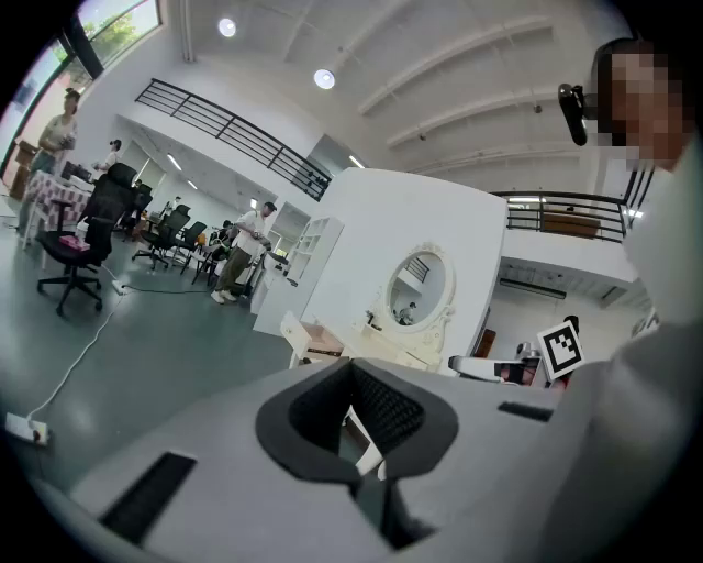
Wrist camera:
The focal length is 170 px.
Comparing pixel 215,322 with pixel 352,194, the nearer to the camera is pixel 215,322.
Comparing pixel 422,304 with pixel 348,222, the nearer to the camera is pixel 422,304.
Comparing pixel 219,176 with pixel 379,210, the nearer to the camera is pixel 379,210.
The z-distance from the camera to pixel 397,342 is 0.96m.
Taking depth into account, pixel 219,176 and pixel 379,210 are 4.39m apart.
